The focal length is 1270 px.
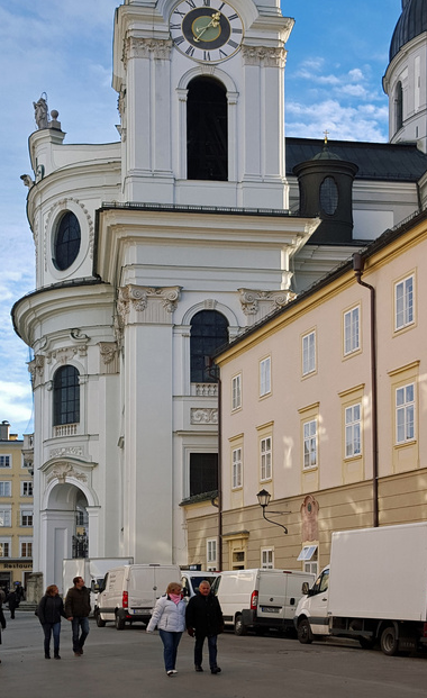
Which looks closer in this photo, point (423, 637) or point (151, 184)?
point (423, 637)

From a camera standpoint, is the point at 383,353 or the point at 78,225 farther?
the point at 78,225

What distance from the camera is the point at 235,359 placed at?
45.7 meters

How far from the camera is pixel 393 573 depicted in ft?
75.1

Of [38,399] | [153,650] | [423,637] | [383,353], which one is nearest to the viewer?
[423,637]

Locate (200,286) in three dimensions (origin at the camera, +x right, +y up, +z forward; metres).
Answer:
(-0.54, 2.63, 53.38)

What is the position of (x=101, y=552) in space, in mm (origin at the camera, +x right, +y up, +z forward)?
(-4892, -8909, 55991)

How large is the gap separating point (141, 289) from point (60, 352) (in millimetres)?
10207

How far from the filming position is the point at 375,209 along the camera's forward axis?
6238cm

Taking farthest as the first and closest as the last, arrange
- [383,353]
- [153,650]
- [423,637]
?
[383,353], [153,650], [423,637]

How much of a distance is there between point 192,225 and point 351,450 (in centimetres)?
2091

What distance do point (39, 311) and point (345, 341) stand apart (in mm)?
30566

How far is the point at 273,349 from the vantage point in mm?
41018

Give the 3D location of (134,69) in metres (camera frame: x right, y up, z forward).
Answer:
(-3.35, 11.84, 54.10)

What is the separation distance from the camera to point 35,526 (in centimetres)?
6110

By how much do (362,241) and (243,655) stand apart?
38636 mm

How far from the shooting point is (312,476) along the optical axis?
3681 centimetres

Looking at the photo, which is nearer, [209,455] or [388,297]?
[388,297]

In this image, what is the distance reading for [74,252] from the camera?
62944mm

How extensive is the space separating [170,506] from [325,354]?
56.3ft

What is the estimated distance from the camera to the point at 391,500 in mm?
31175

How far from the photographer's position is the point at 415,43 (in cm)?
6792

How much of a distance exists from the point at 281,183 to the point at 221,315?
6.40 metres
